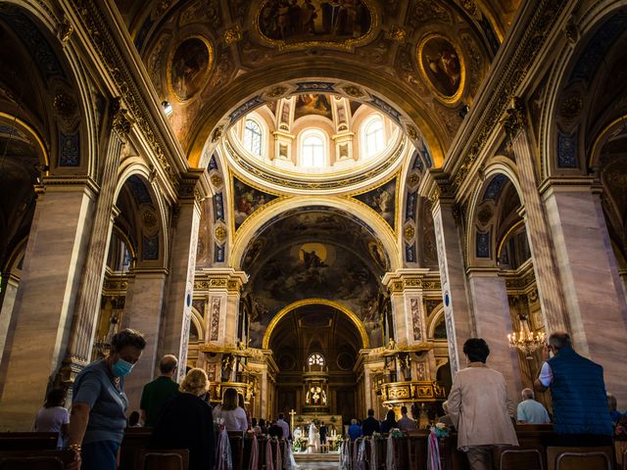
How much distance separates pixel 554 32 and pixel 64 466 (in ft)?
27.1

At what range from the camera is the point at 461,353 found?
35.0 feet

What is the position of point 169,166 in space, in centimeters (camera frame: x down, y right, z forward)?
(-165, -348, 1150)

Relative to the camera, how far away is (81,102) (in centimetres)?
752

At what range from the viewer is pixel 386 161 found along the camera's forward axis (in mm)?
20062

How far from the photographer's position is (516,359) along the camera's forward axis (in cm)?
1048

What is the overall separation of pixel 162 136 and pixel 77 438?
9106 millimetres

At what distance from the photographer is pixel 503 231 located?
45.0 feet

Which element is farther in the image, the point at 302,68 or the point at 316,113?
the point at 316,113

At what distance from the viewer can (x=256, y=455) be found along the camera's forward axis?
710cm

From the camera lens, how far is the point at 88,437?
2775 millimetres

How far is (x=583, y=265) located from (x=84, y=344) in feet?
24.4

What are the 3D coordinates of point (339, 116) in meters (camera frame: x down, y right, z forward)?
(-5.80, 1.27, 23.12)

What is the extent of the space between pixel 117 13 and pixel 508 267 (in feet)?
53.0

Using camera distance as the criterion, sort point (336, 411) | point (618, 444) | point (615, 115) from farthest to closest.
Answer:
point (336, 411) → point (615, 115) → point (618, 444)

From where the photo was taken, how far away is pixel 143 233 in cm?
1141

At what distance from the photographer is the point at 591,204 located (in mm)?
7465

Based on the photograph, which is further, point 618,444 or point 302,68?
point 302,68

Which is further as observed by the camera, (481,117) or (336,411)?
(336,411)

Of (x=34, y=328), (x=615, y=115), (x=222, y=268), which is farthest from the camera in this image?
(x=222, y=268)

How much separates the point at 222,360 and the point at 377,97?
11617 millimetres

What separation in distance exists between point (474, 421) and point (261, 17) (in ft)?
36.5

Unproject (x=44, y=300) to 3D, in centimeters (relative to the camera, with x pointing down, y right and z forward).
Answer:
(92, -380, 670)
